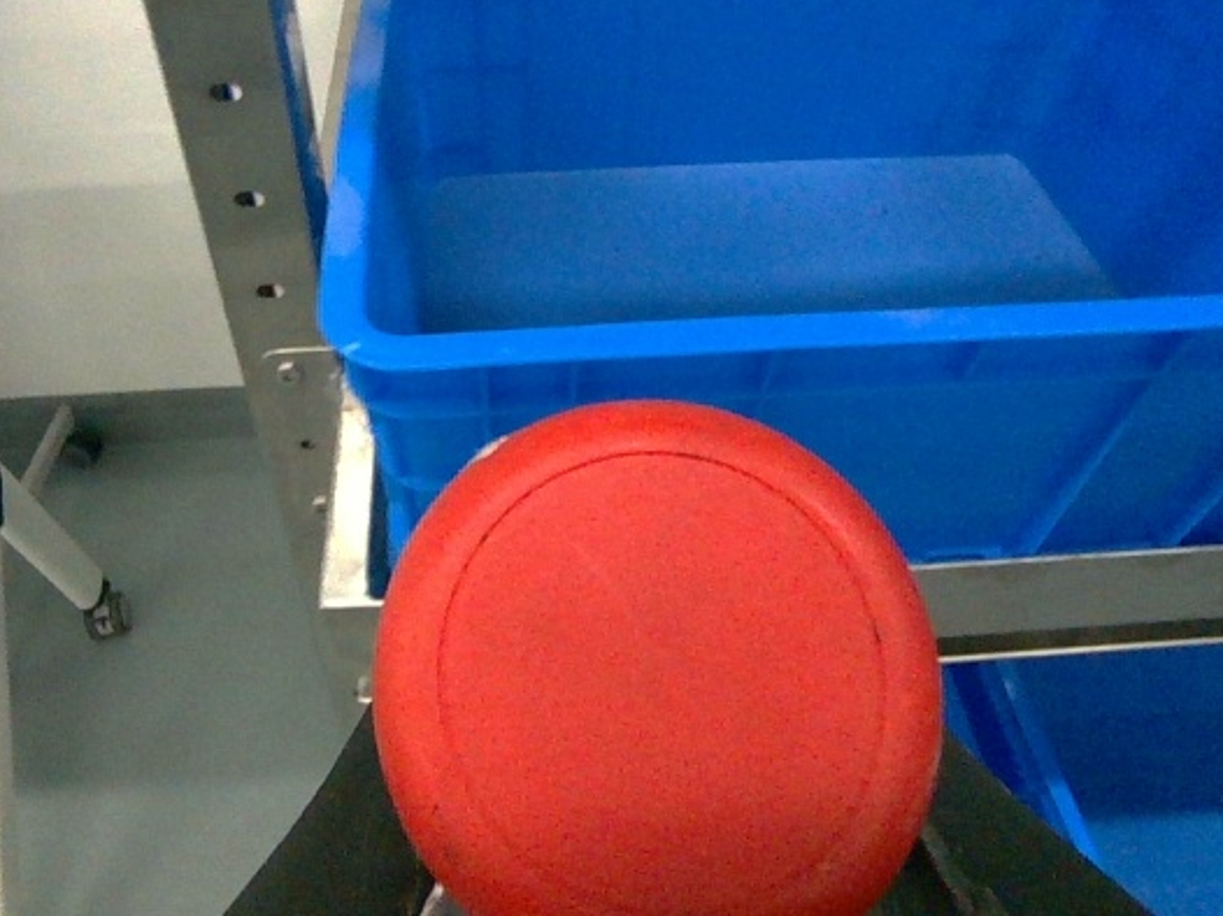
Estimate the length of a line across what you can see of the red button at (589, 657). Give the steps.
Actual size: about 3.8 cm
Edge pixels: (375, 657), (938, 657)
Size in pixels = 938 - 375 = 563 px
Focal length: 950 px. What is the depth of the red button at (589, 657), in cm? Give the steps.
Depth = focal length * actual size / size in pixels = 950 * 3.8 / 563 = 6.4 cm
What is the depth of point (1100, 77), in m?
0.541
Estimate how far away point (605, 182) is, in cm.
59.0
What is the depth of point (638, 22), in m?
0.519
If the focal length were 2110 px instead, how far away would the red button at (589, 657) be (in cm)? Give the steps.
Depth = focal length * actual size / size in pixels = 2110 * 3.8 / 563 = 14.2 cm
